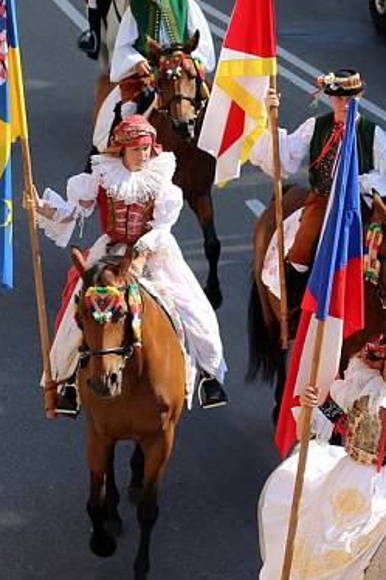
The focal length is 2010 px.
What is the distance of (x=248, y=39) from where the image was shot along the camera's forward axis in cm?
1233

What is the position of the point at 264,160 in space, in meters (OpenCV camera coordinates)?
(0.45, -0.82, 12.78)

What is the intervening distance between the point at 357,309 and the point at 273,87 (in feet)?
8.66

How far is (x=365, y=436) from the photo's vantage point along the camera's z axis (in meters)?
9.05

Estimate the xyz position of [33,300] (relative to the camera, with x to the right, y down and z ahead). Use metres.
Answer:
(-1.23, 0.08, 15.45)

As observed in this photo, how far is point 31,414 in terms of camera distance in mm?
13516

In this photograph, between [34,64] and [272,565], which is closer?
[272,565]

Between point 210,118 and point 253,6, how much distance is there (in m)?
0.86

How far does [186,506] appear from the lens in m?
12.3

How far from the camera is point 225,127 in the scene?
12.7m

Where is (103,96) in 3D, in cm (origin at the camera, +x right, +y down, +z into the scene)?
(-75, -160, 1666)

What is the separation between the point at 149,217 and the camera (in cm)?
1137

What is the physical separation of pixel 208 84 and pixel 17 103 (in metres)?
4.09

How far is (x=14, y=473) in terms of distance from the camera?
12.7 metres

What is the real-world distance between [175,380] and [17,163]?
24.1 ft

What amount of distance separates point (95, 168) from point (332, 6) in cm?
1196

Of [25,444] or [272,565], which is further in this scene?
[25,444]

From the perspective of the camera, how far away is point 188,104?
14.7m

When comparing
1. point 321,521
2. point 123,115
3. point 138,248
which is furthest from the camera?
point 123,115

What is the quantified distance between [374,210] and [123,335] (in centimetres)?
216

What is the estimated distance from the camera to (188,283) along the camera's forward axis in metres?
11.6

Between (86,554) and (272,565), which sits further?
(86,554)

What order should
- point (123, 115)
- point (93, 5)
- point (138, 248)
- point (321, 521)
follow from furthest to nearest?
point (93, 5), point (123, 115), point (138, 248), point (321, 521)
